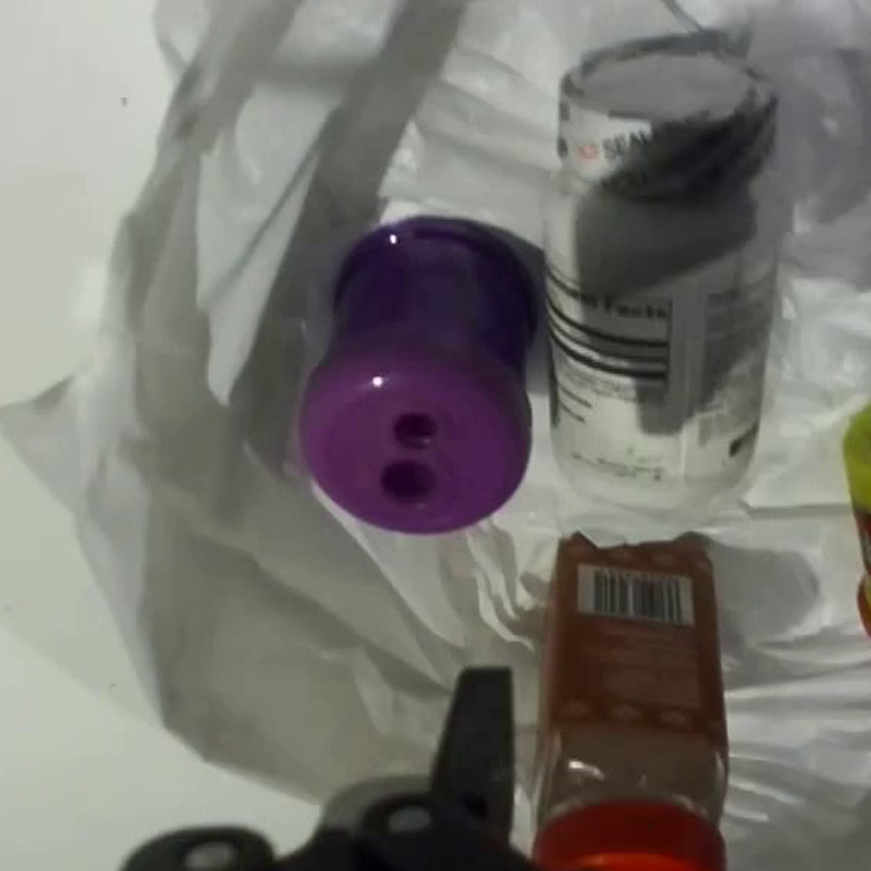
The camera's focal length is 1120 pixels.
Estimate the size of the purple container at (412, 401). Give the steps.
Real size ≈ 6.7 cm
Opposite edges: (409, 533), (428, 219)
Apparent size = sqrt((428 - 409)^2 + (533 - 219)^2) = 315 px
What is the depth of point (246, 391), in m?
0.213
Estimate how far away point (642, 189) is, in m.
0.197
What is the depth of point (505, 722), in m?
0.139
